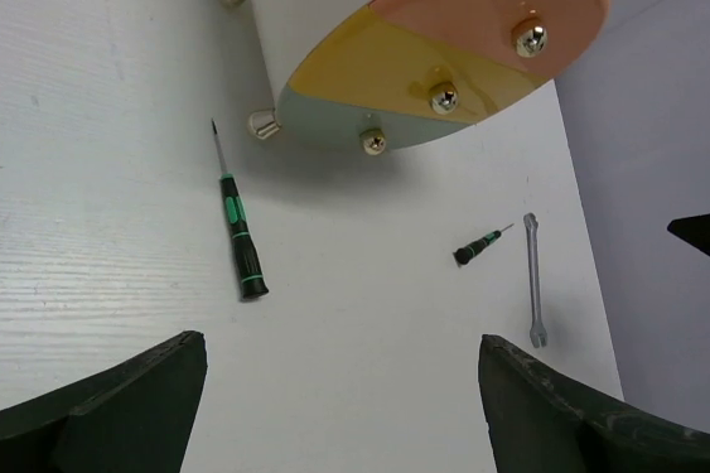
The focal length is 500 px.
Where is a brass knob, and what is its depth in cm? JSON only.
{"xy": [531, 37], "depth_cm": 30.9}
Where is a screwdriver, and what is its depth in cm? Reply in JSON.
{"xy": [247, 264], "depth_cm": 37.3}
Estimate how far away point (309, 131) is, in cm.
39.3
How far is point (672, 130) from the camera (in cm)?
77.6
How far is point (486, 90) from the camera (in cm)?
39.3
